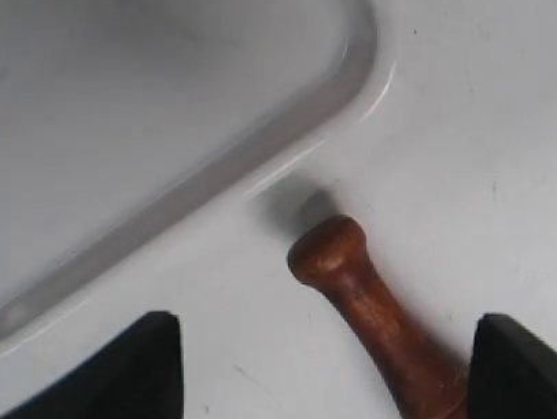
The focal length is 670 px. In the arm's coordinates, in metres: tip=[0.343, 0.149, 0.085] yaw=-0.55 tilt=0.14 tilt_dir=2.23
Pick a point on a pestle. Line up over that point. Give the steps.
Pestle: pixel (387, 330)
Going straight down, the gripper lands at: (357, 240)
Offset right in the picture ≈ 0.011 m
Offset up in the picture ≈ -0.025 m
Picture right, in the arm's axes = (cos(yaw), sin(yaw)) = (cos(-0.55), sin(-0.55)) = (0.853, -0.523)
Picture up, in the arm's axes = (-sin(yaw), cos(yaw)) = (0.523, 0.853)
Move = offset right × picture right + offset up × picture up = 0.011 × (0.853, -0.523) + (-0.025) × (0.523, 0.853) = (-0.004, -0.027) m
New position = tip + move = (0.343, 0.149) + (-0.004, -0.027) = (0.339, 0.122) m
Distance to move = √((-0.004)² + (-0.027)²) = 0.027 m
Lined up already (within 0.02 m)? 0.027 ≥ 0.02, so no
